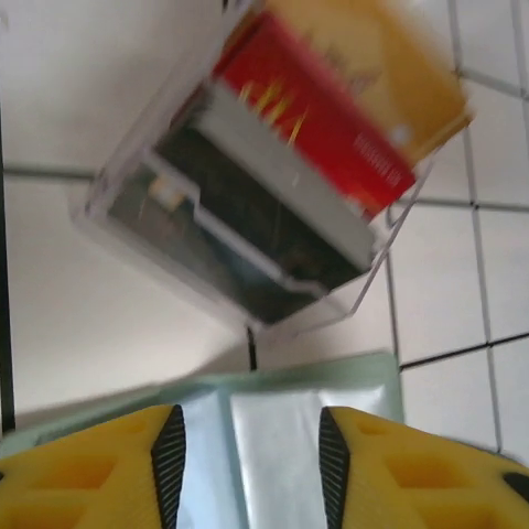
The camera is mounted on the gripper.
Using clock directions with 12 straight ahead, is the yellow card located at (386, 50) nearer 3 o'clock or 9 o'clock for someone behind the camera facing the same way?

3 o'clock

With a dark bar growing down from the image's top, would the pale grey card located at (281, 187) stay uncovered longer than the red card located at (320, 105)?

Yes

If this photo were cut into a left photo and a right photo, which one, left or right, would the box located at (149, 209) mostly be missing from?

Right

